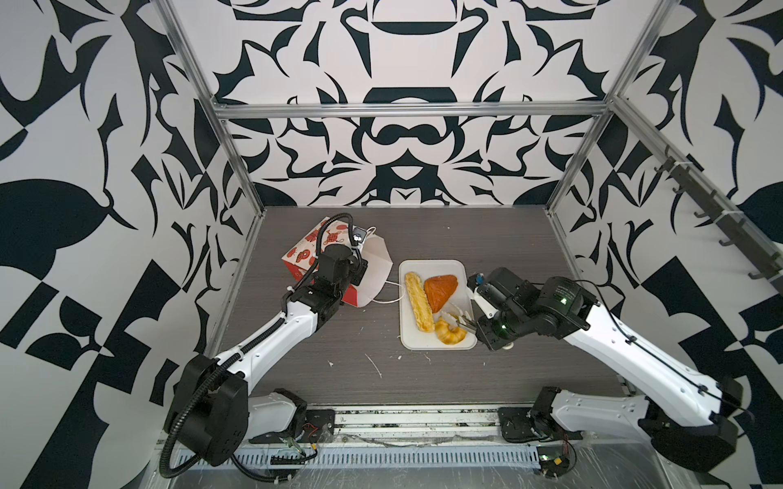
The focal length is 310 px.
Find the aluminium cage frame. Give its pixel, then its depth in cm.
(224, 111), 94.7 cm
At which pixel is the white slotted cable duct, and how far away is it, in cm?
(244, 458), 71.1 cm
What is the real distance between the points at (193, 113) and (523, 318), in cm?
100.9
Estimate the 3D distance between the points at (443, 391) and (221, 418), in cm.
56.1
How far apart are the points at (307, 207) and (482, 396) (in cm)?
91.7
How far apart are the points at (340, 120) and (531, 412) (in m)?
0.950
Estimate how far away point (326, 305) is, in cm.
60.8
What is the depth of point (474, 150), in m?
1.096
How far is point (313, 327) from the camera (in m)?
0.586
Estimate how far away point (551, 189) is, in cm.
122.0
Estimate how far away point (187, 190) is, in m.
0.857
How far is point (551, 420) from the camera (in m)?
0.637
